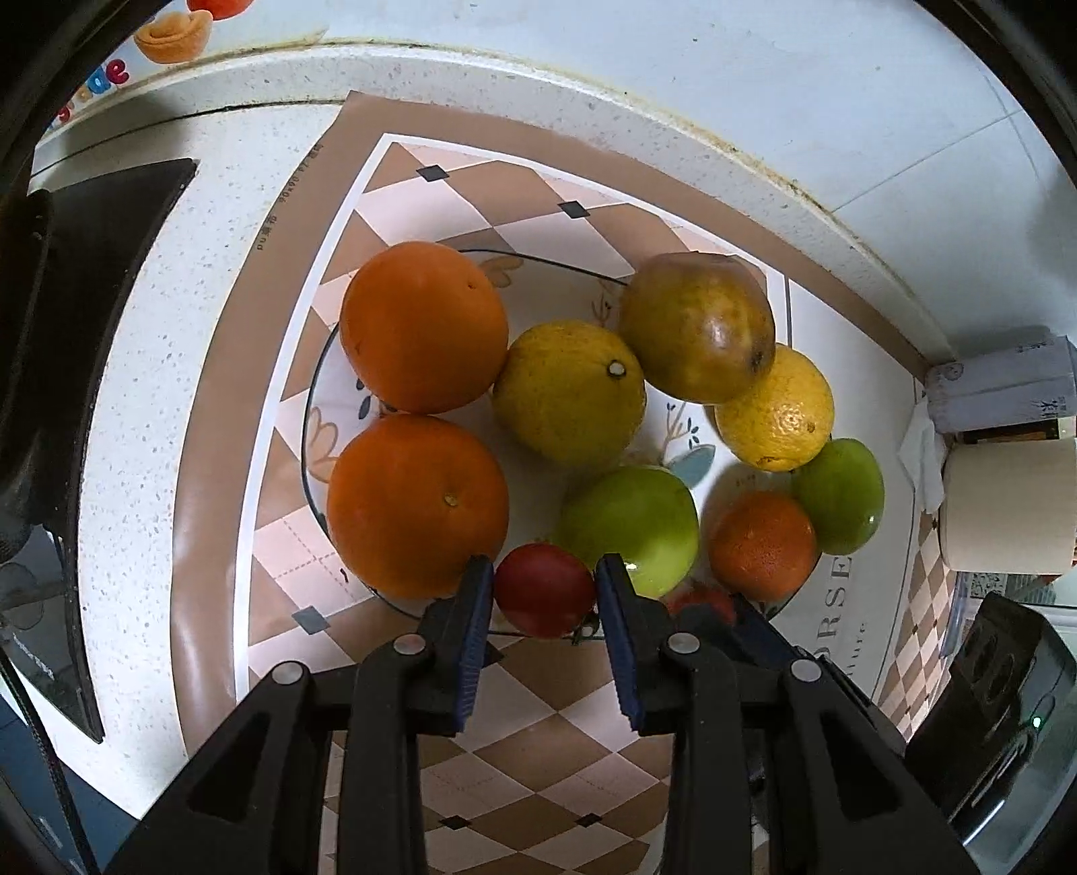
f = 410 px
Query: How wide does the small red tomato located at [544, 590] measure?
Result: 2.8 cm wide.
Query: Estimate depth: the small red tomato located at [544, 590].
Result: Maybe 10.7 cm.
